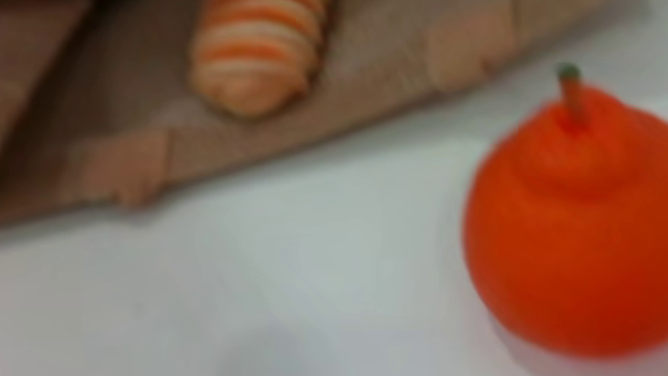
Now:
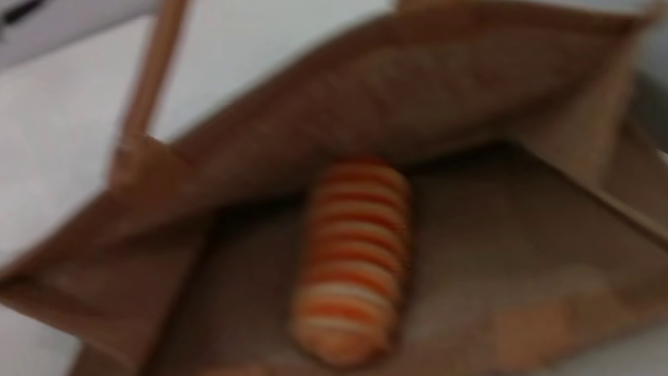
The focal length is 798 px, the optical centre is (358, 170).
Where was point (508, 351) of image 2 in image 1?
[444, 68]
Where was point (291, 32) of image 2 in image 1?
out of view
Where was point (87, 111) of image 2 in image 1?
out of view
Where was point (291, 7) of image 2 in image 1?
out of view
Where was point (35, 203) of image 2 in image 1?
out of view
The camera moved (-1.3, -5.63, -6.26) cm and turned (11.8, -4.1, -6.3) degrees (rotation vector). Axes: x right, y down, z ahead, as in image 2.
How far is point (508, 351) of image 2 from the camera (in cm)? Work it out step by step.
Match in image 1: (444, 68)
Lens distortion: small
Without the rotation = (444, 68) rotated by (-11.8, 4.1, 6.3) degrees = (504, 246)
Shift in y = 246 - 351 = -105 px
Pixels from centre = 246 - 170 = 76 px
Depth = (focal length × move down - pixels from centre × move ahead) / shift = (798 × (-5.63) - 76 × (-6.26)) / (-105) = (-4492.74 - (-475.76)) / (-105) = -4016.98 / (-105) = 38.3 cm
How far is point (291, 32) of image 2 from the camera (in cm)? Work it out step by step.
Match in image 1: out of view, so can't triangulate
Estimated depth ≈ 79.5 cm
